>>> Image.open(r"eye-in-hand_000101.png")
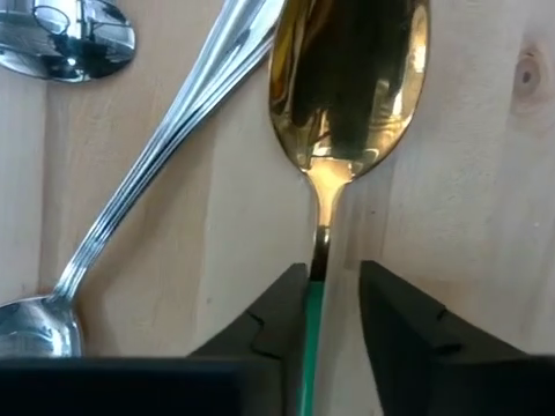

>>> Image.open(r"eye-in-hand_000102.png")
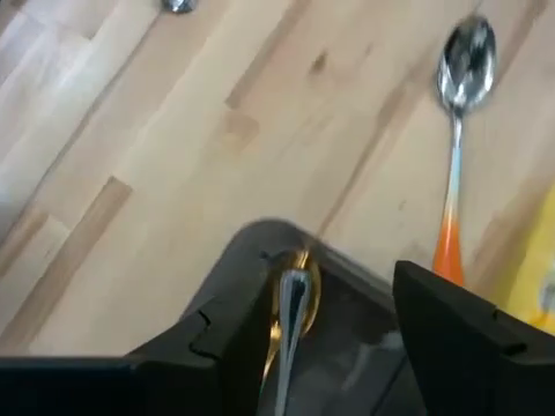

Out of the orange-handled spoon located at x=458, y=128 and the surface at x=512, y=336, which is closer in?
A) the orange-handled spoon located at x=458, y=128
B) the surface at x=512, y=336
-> B
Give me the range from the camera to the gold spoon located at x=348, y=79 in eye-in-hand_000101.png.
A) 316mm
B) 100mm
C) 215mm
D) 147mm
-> B
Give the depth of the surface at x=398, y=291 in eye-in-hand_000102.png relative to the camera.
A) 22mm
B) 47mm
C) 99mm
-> C
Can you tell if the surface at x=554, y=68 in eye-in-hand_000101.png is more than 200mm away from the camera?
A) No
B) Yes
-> A
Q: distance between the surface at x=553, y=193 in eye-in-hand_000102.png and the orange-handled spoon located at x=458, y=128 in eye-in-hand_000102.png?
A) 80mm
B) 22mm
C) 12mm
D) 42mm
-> A
